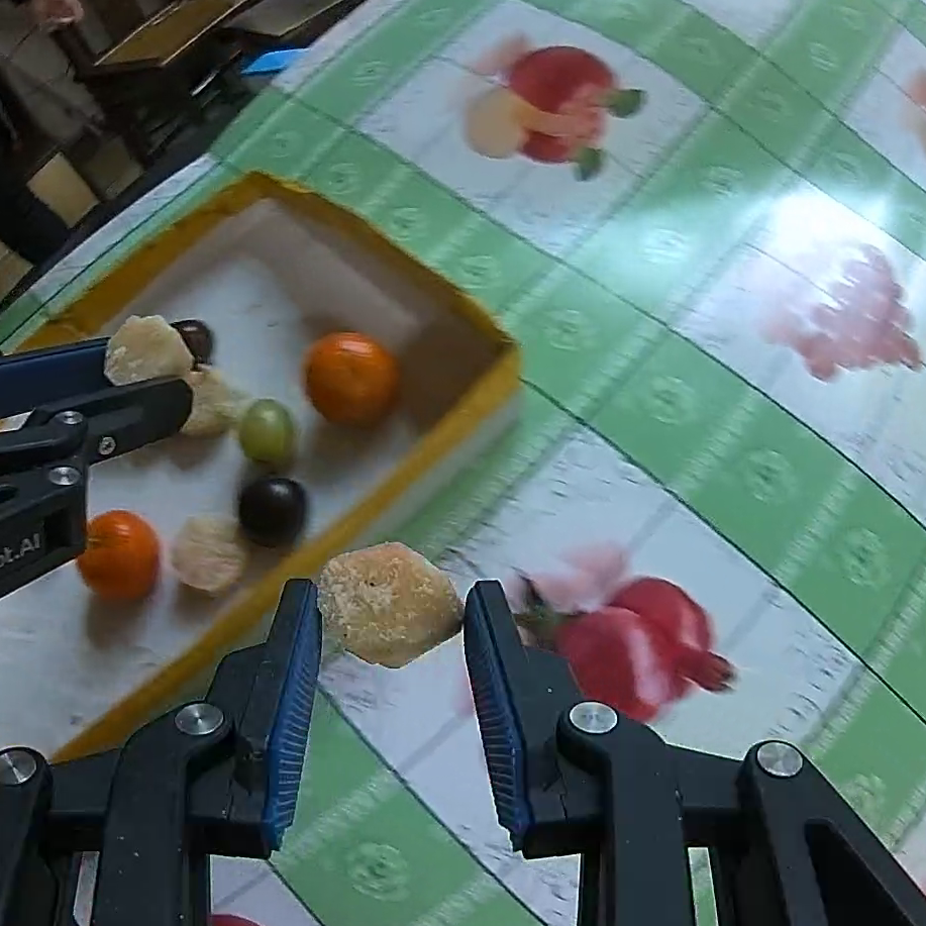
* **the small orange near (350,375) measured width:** 3.6 centimetres
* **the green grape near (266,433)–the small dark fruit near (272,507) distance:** 3.2 centimetres
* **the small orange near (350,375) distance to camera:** 22.8 centimetres
